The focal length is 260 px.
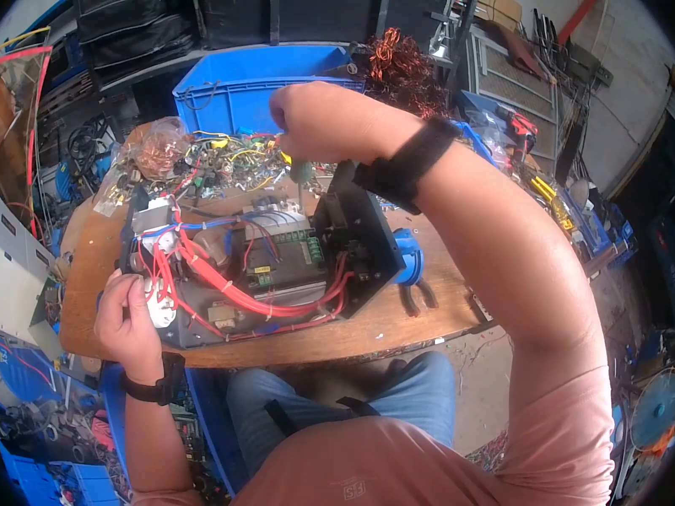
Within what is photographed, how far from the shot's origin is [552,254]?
123 millimetres

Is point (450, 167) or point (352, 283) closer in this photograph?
point (450, 167)

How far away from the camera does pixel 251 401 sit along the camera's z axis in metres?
0.489

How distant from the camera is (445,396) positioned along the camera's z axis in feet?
1.714

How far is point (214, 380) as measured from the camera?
80.1 cm

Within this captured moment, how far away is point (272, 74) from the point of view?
676mm

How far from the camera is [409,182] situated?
15.7 cm

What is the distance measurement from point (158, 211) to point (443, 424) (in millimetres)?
690

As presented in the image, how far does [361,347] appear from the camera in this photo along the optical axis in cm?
41.7

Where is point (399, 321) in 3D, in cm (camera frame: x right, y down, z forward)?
(11.3, 12.3, 45.0)

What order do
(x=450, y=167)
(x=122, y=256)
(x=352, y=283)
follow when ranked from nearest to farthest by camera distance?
(x=450, y=167) < (x=122, y=256) < (x=352, y=283)

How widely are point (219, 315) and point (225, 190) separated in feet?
1.024

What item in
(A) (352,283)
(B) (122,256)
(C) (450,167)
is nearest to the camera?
(C) (450,167)

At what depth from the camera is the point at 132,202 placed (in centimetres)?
26.9

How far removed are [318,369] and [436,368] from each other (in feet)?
2.028

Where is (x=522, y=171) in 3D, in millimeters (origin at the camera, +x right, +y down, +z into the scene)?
(654, -281, 709)

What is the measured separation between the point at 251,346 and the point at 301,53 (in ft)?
2.915

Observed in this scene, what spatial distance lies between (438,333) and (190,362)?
17.50 inches

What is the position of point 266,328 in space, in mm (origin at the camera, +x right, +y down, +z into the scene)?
(-108, 118, 379)

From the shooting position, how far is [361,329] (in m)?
0.432

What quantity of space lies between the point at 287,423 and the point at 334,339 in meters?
0.233
